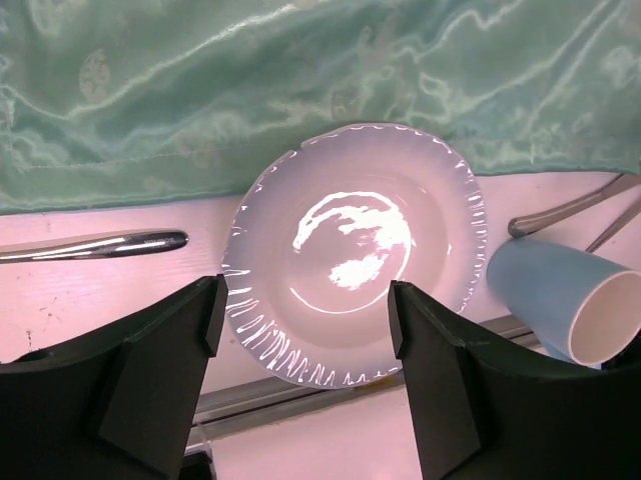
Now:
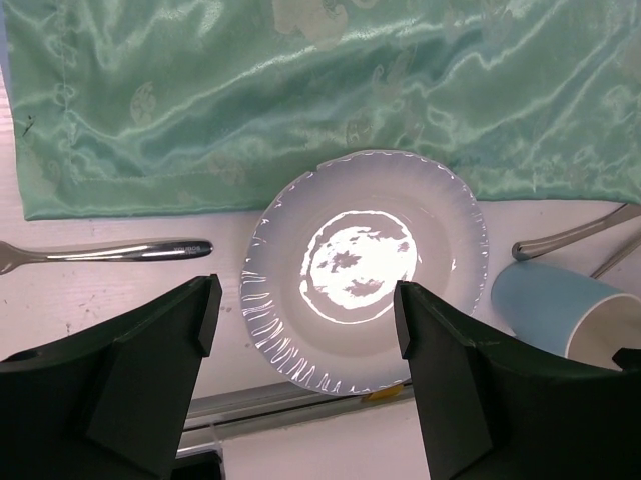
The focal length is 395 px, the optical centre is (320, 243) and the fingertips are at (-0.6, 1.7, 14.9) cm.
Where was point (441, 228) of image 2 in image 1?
[436, 208]
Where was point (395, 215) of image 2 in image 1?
[387, 195]
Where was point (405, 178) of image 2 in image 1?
[397, 154]
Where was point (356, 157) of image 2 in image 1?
[343, 132]
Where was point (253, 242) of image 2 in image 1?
[233, 232]
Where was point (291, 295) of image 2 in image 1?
[277, 287]
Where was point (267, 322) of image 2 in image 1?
[254, 317]
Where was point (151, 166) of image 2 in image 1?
[110, 149]
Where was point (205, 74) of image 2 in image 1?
[167, 39]
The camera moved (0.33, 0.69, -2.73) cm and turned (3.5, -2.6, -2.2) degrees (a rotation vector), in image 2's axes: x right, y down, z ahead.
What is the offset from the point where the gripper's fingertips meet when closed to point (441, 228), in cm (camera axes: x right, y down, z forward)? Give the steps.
Match in image 1: (436, 208)
Lens distortion: small
Corrected for the turn = (436, 208) rotated by (-3.5, 2.6, 2.2) degrees = (456, 237)
Disparity in x = 456 − 441 = 15 px
Pixels from centre = 456 − 320 = 136 px
Depth = (focal length × move right − pixels from centre × move ahead) / disparity = (395 × 0.33 − 136 × (-2.73)) / 15 = (130.35 − (-371.28)) / 15 = 501.63 / 15 = 33.4 cm
Right of the camera = (x − centre x) × depth / focal length = (441 − 320) × 33.4 / 395 = 10.2 cm
Down from the camera = (y − centre y) × depth / focal length = (228 − 243) × 33.4 / 395 = -1.3 cm
Offset = (right, down, depth) − fingertips = (10.2, -1.3, 33.4) − (-0.6, 1.7, 14.9) = (10.8, -3.0, 18.5) cm
Would the fingertips close on that exact spot? no
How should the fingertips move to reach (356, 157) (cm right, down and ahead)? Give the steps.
Match in image 1: (343, 132)
Lens distortion: small
Corrected for the turn = (343, 132) rotated by (-3.5, 2.6, 2.2) degrees = (364, 159)
Disparity in x = 364 − 356 = 8 px, too small to triangulate
Estimated depth ≈ 27.2 cm
Right of the camera = (x − centre x) × depth / focal length = (356 − 320) × 27.2 / 395 = 2.5 cm
Down from the camera = (y − centre y) × depth / focal length = (157 − 243) × 27.2 / 395 = -5.9 cm
Offset = (right, down, depth) − fingertips = (2.5, -5.9, 27.2) − (-0.6, 1.7, 14.9) = (3.1, -7.6, 12.3) cm
Would the fingertips close on that exact spot? no
